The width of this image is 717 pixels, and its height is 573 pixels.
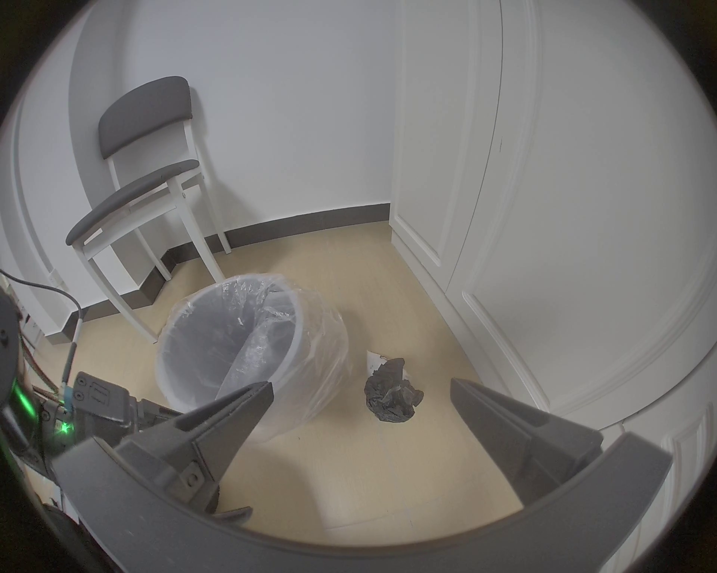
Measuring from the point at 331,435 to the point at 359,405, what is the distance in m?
0.085

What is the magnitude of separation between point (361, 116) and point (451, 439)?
3.416ft

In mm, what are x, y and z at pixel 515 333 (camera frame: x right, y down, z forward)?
(268, 78, 268)

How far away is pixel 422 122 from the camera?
36.7 cm

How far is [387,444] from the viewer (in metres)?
0.311

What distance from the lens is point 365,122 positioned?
62.2 centimetres

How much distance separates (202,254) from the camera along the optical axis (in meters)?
0.422

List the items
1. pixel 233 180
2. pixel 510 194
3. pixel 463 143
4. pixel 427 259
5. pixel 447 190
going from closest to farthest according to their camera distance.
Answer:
pixel 510 194 → pixel 463 143 → pixel 447 190 → pixel 427 259 → pixel 233 180

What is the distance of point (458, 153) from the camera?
30.1 centimetres

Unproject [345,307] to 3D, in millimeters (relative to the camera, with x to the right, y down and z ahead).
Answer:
(-38, 58, 564)

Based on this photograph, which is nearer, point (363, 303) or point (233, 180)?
point (363, 303)

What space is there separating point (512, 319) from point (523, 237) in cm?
13.7

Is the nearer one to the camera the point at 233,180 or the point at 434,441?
the point at 434,441

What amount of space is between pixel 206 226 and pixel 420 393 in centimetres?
101.3

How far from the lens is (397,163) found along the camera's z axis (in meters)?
0.547

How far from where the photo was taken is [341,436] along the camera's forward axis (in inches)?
12.77

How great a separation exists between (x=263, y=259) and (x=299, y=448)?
0.682 metres

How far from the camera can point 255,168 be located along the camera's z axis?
638mm

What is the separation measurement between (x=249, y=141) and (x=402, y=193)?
60.6cm

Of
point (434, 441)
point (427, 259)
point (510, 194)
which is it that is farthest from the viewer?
point (427, 259)

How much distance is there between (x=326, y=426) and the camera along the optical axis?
338 millimetres

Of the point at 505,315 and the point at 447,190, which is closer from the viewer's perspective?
the point at 505,315

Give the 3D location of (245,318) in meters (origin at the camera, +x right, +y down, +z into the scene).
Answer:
(-0.200, 0.055, 0.311)
